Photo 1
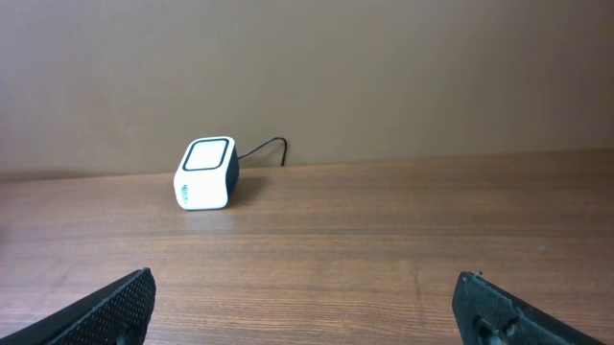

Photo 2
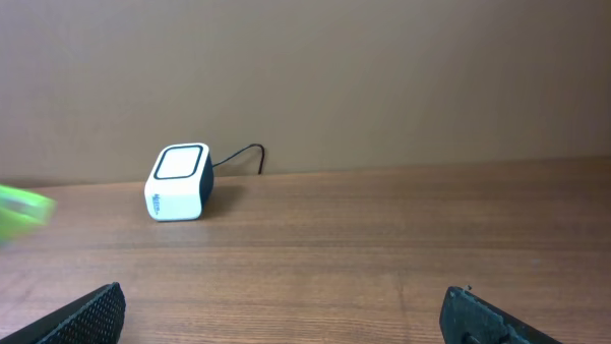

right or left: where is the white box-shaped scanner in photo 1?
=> left
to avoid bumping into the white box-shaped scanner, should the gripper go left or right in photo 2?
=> right
